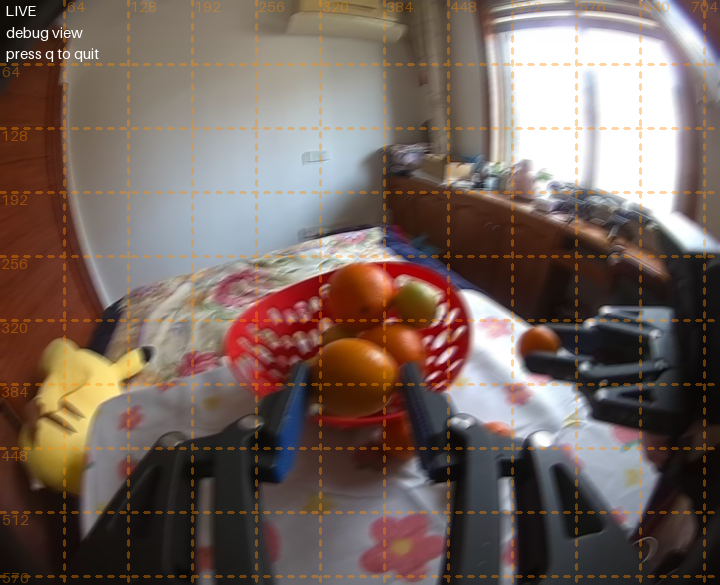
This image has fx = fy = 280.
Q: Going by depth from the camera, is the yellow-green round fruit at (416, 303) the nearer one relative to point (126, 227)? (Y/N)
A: Y
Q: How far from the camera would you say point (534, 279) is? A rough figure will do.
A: 118 centimetres
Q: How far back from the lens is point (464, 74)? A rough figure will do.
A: 139 centimetres
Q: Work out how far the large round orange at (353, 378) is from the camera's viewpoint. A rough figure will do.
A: 11 centimetres
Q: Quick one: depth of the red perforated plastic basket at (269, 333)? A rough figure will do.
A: 31 centimetres
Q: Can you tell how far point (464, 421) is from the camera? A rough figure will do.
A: 7 centimetres
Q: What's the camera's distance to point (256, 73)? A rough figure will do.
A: 131 centimetres
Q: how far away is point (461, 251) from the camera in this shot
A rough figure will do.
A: 163 centimetres
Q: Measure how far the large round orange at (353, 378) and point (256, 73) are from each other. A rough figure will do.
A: 209 centimetres
